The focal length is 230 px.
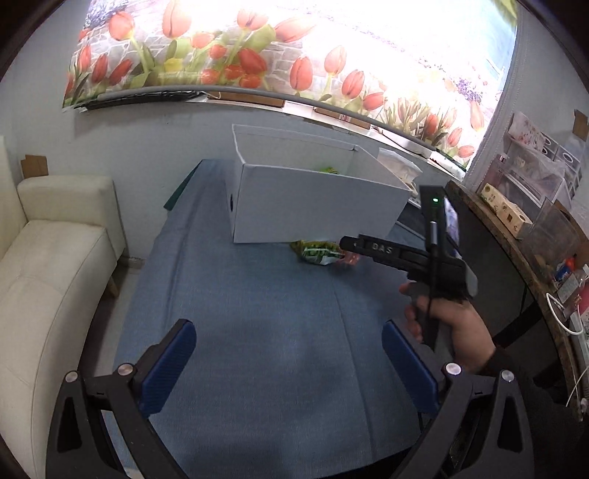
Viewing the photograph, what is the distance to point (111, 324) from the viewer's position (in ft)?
2.197

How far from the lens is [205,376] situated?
0.181 meters

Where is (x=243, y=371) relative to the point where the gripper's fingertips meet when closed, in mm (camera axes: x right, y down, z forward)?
(-46, 78, 64)

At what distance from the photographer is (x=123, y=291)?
0.788 m

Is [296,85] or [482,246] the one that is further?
[482,246]

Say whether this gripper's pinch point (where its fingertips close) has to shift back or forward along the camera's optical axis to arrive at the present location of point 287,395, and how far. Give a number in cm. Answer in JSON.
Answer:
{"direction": "forward", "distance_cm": 5.6}

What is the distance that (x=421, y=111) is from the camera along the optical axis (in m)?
0.532

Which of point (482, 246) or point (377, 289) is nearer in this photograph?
point (377, 289)

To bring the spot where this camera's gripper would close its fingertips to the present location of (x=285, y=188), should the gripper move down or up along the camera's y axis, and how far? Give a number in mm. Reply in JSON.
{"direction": "up", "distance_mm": 116}

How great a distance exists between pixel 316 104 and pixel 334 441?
675 millimetres

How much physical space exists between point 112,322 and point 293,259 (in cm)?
85.4

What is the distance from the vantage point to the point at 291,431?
6.34 inches

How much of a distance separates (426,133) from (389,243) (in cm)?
66.2

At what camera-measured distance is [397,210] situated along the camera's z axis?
36.1cm

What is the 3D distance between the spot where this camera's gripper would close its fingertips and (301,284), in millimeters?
164

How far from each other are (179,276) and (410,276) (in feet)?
0.866

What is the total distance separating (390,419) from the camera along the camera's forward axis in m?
0.181

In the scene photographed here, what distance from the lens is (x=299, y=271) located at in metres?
0.309

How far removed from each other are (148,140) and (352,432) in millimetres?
804

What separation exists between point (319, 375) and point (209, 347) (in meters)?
0.116

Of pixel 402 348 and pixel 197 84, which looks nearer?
pixel 402 348

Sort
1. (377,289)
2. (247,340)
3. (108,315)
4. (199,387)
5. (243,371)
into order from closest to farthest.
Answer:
(199,387) → (243,371) → (247,340) → (377,289) → (108,315)

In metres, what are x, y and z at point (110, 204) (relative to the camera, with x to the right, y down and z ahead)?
(-0.641, -0.177, 0.602)

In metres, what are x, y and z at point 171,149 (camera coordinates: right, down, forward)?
(-0.360, -0.315, 0.561)

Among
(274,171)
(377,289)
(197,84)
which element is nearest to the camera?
(274,171)

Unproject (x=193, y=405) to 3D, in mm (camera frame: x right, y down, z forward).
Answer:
(-88, 136, 156)

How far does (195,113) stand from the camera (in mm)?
501
